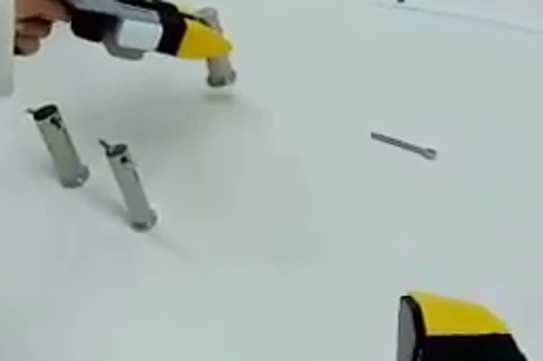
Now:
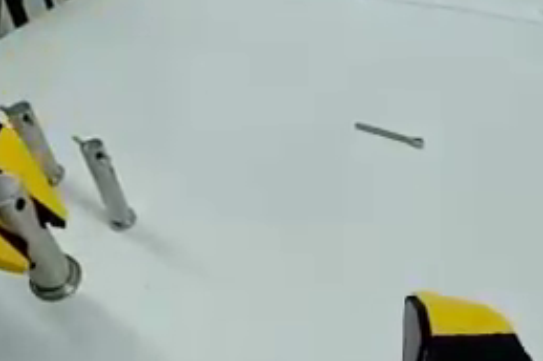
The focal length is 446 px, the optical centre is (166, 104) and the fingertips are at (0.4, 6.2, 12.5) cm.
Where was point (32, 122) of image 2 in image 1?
[59, 125]
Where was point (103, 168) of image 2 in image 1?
[127, 172]
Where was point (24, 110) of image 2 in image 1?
[51, 113]
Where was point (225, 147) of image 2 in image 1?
[244, 154]
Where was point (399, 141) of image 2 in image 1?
[412, 152]
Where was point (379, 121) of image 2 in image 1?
[395, 131]
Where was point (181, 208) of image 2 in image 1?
[199, 212]
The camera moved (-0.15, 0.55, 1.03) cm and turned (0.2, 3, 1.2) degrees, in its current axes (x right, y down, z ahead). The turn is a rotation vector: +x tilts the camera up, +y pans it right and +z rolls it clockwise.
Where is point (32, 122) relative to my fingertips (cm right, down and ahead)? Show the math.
Same point in image 1: (59, 125)
Lens distortion: small
Without the rotation = (59, 125) rotated by (-0.2, -3, -1.2) degrees = (34, 129)
Shift in y = 129 - 122 = 7 px, too small to triangulate
Depth by eye ~ 29.9 cm
Right of the camera ~ -9.3 cm
Down from the camera ~ 1.2 cm
From the fingertips = (right, down, depth) - fingertips = (-9.3, 1.2, 29.9) - (0.4, 6.2, 12.5) = (-9.7, -5.0, 17.4) cm
Between the fingers? no
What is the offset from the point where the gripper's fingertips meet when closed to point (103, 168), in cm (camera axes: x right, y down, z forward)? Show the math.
Same point in image 1: (127, 172)
Lens distortion: small
Without the rotation = (127, 172) rotated by (-0.2, -3, -1.2) degrees = (105, 175)
Shift in y = 175 - 168 = 7 px, too small to triangulate
Depth by eye ~ 24.8 cm
Right of the camera = (x - centre x) * depth / focal length = (103 - 166) * 24.8 / 446 = -3.5 cm
Down from the camera = (y - centre y) * depth / focal length = (168 - 104) * 24.8 / 446 = 3.6 cm
From the fingertips = (right, down, depth) - fingertips = (-3.5, 3.6, 24.8) - (0.4, 6.2, 12.5) = (-3.9, -2.6, 12.3) cm
Between the fingers? no
